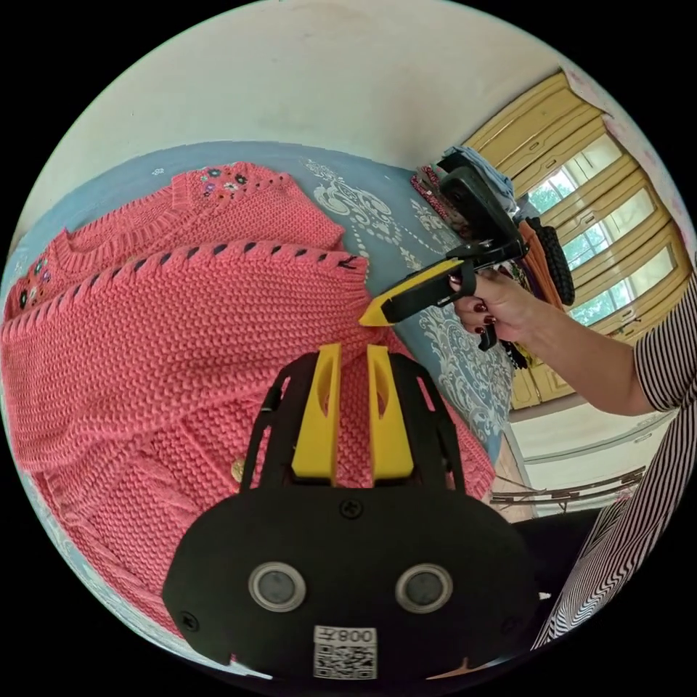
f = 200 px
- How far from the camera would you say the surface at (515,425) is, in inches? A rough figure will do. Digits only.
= 62
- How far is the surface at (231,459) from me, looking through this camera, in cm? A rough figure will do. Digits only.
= 15
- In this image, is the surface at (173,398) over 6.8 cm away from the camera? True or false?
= true
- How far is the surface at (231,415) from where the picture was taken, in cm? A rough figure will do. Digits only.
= 17
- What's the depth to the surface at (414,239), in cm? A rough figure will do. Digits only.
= 54
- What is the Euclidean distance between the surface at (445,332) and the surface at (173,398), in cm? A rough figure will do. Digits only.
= 47
